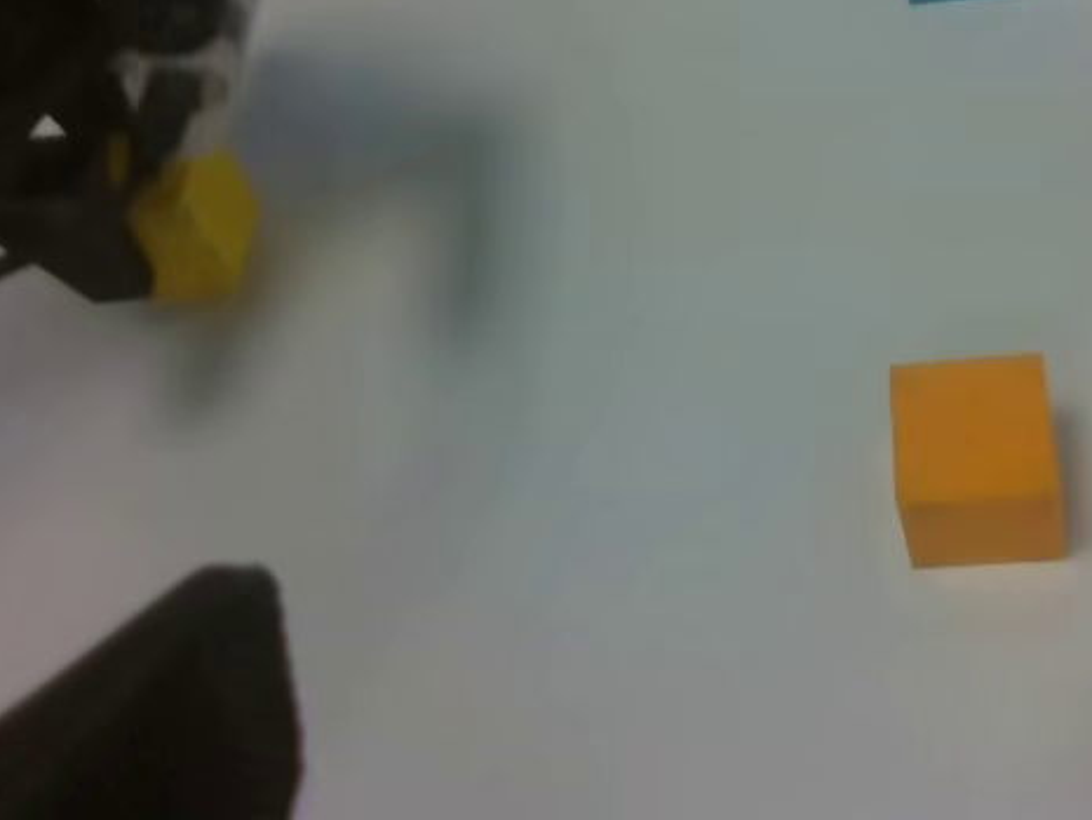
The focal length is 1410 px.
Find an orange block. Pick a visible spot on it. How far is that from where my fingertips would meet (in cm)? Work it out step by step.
Where the fingertips would meet: at (789, 627), depth: about 12.0 cm
Orange block: at (971, 421), depth: about 35.9 cm
Forward = object depth - fingertip depth = 35.9 - 12.0 = 23.9 cm
Right of the fingertips: about 5.6 cm
Down from the fingertips: about 0.9 cm
Total distance = sqrt(forward^2 + right^2 + down^2) = sqrt(23.9^2 + 5.6^2 + 0.9^2) = 24.6 cm
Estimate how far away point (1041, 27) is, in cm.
48.3
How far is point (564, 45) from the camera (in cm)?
52.8
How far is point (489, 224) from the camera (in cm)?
48.1
